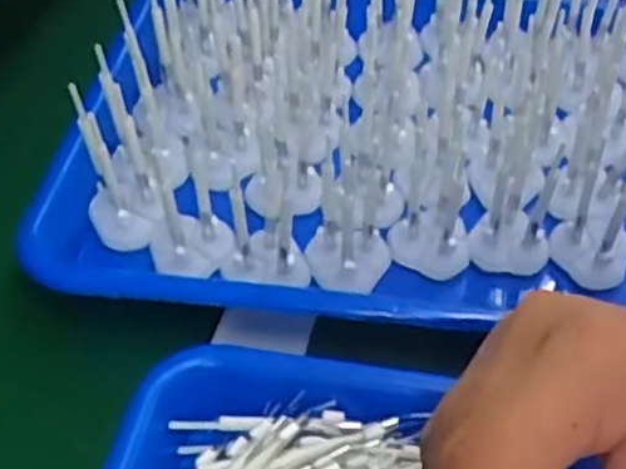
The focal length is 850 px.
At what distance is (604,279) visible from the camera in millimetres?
372

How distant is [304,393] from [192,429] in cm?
4.3

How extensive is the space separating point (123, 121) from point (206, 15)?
0.128 meters

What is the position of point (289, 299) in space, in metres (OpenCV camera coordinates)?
(-0.009, 0.026, 0.348)

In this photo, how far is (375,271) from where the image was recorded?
0.379 meters

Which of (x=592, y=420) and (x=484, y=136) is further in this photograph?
(x=484, y=136)

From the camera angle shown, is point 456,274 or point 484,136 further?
point 484,136

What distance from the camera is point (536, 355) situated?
8.24 inches

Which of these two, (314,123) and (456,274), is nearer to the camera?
(456,274)

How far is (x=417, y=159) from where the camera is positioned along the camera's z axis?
424 millimetres

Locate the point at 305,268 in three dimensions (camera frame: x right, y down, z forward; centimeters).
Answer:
(-0.3, 1.5, 37.8)

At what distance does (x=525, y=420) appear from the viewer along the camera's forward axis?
0.629ft

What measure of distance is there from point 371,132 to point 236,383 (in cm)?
16.4

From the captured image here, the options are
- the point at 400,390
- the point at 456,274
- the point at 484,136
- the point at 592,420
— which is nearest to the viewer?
the point at 592,420

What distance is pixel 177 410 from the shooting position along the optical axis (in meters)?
0.326

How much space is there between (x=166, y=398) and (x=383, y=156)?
0.554ft

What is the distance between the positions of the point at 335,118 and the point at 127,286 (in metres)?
0.142

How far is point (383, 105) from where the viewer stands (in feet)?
1.465

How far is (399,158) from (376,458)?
16.8cm

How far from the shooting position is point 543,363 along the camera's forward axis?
203mm

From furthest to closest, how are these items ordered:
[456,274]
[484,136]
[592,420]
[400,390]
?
1. [484,136]
2. [456,274]
3. [400,390]
4. [592,420]

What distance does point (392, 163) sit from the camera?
0.423 metres

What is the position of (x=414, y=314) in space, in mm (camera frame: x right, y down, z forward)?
(42, 32, 343)
